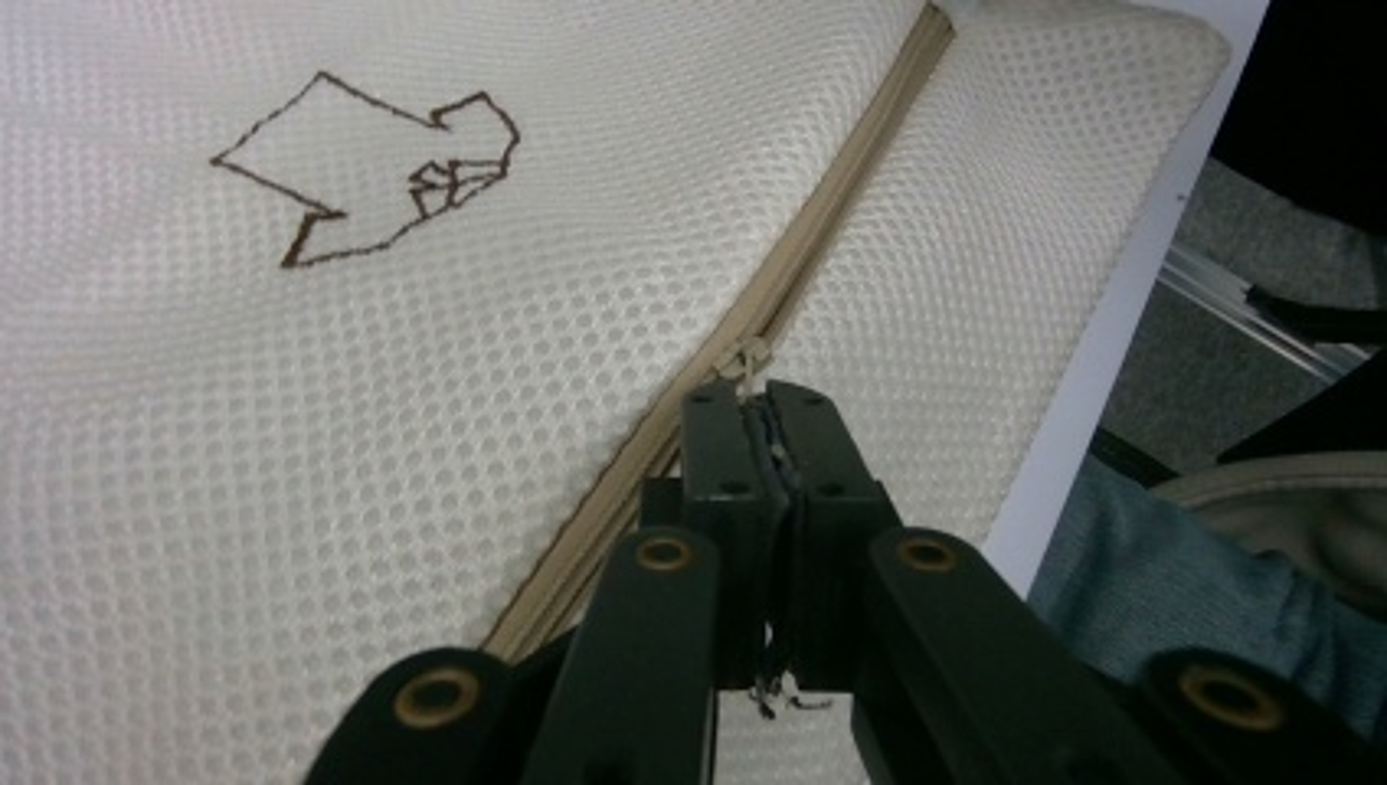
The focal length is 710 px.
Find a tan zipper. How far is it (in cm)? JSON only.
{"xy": [734, 351], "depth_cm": 13.2}
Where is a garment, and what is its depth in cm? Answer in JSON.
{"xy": [1149, 587], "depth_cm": 23.6}
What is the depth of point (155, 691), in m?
0.105
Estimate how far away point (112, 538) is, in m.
0.114
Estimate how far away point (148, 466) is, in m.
0.121
